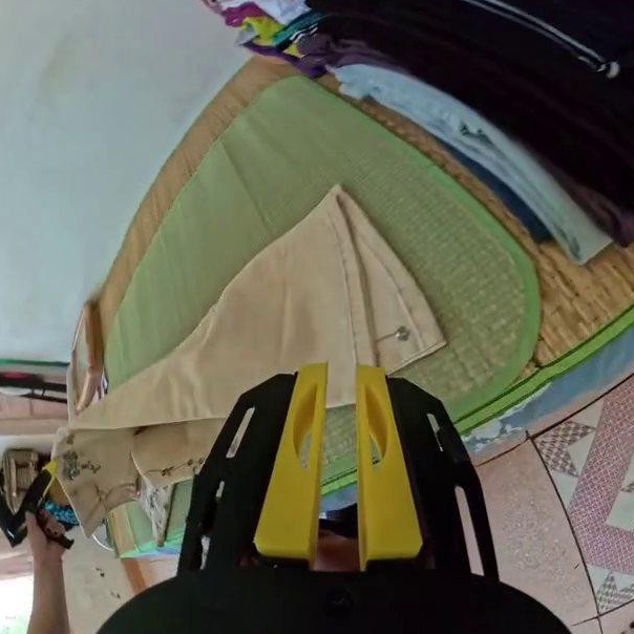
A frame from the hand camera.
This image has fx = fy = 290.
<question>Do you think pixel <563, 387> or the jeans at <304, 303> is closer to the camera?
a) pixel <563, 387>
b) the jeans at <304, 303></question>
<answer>a) pixel <563, 387></answer>
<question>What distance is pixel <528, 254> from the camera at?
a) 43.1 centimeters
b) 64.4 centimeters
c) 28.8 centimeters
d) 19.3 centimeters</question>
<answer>d) 19.3 centimeters</answer>
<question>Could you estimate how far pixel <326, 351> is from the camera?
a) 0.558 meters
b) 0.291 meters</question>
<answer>b) 0.291 meters</answer>
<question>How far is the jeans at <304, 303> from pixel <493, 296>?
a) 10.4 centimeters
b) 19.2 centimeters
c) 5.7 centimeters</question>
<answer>b) 19.2 centimeters</answer>
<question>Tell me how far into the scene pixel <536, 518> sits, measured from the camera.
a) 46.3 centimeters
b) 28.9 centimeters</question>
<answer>a) 46.3 centimeters</answer>
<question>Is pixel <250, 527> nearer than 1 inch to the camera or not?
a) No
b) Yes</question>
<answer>a) No</answer>
